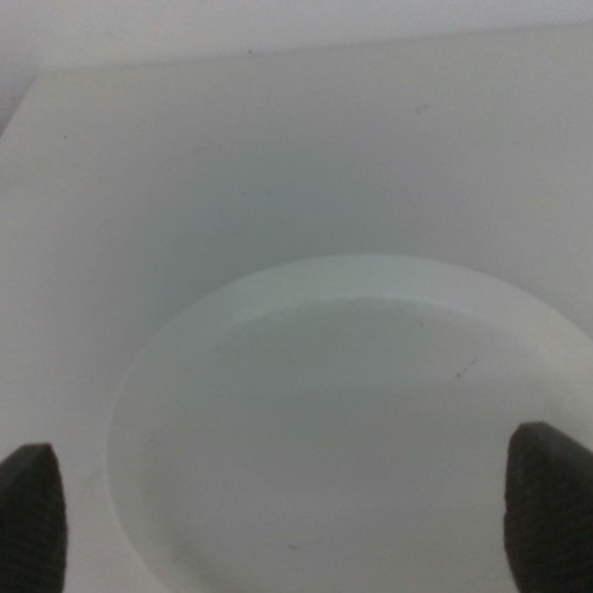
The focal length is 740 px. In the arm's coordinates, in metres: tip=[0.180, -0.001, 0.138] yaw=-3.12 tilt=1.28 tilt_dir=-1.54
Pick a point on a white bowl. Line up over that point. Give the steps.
White bowl: pixel (381, 412)
Spot straight below the gripper: below the picture
Gap right in the picture ≈ 0.035 m
Gap up in the picture ≈ 0.122 m
Picture right, in the arm's axes = (cos(yaw), sin(yaw)) = (cos(-3.12), sin(-3.12)) = (-1.000, -0.022)
Picture up, in the arm's axes = (-sin(yaw), cos(yaw)) = (0.022, -1.000)
Move = gap right * picture right + gap up * picture up = 0.035 * (-1.000, -0.022) + 0.122 * (0.022, -1.000) = (-0.032, -0.123) m
New position = tip + move = (0.180, -0.001) + (-0.032, -0.123) = (0.148, -0.124) m
Distance to move = sqrt((-0.032)^2 + (-0.123)^2) = 0.127 m
Lined up to begin with (within 0.02 m)? 0.127 >= 0.02, so no
